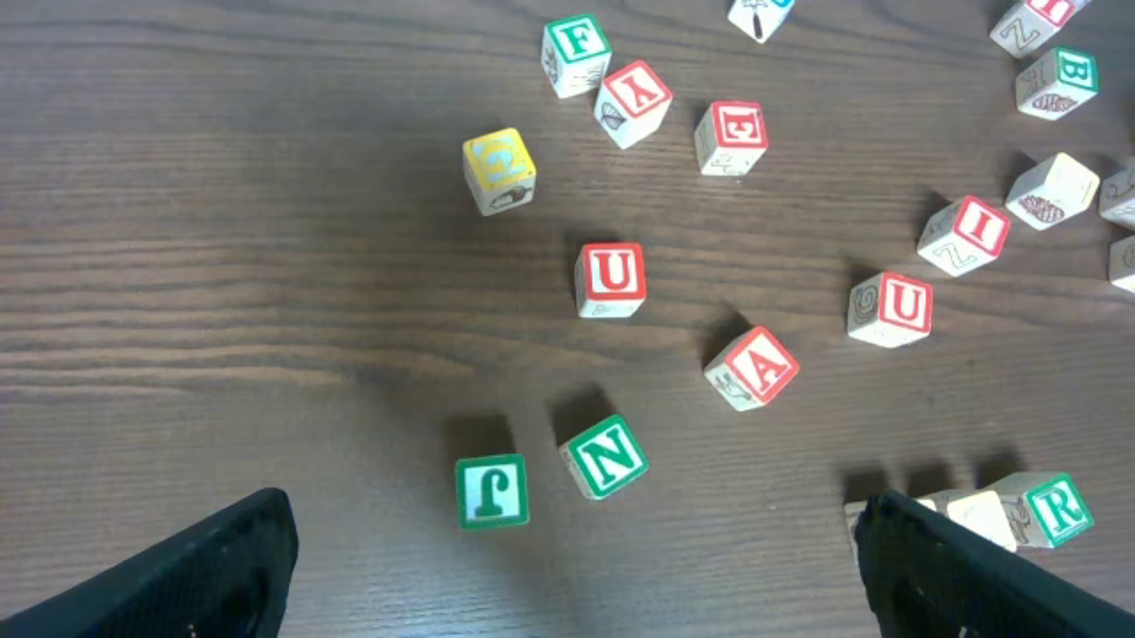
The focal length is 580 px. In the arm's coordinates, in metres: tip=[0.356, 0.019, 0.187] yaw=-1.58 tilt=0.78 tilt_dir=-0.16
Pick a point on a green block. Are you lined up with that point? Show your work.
Green block: at (490, 475)
Spot straight below the gripper: (512, 513)
Offset right in the image ≈ -0.010 m
Offset up in the image ≈ 0.016 m
Image right, in the arm's axes = (cos(yaw), sin(yaw)) = (cos(-1.58), sin(-1.58)) = (-0.009, -1.000)
Image up, in the arm's axes = (-sin(yaw), cos(yaw)) = (1.000, -0.009)
Move = offset right · image right + offset up · image up = -0.010 · (-0.009, -1.000) + 0.016 · (1.000, -0.009) = (0.016, 0.010) m
Goal = tip + move = (0.356, 0.019) + (0.016, 0.010) = (0.372, 0.029) m
Length of the move = √(0.016² + 0.010²) = 0.019 m
Lined up (within 0.02 m)? 0.019 < 0.02, so yes
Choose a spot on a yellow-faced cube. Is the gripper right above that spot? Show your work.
Yellow-faced cube: at (499, 160)
Spot straight below the gripper: (512, 513)
Offset right in the image ≈ -0.014 m
Offset up in the image ≈ 0.173 m
Image right, in the arm's axes = (cos(yaw), sin(yaw)) = (cos(-1.58), sin(-1.58)) = (-0.009, -1.000)
Image up, in the arm's axes = (-sin(yaw), cos(yaw)) = (1.000, -0.009)
Move = offset right · image right + offset up · image up = -0.014 · (-0.009, -1.000) + 0.173 · (1.000, -0.009) = (0.173, 0.012) m
Goal = tip + move = (0.356, 0.019) + (0.173, 0.012) = (0.529, 0.031) m
Length of the move = √(0.173² + 0.012²) = 0.173 m
Lined up (within 0.02 m)? 0.173 ≥ 0.02, so no
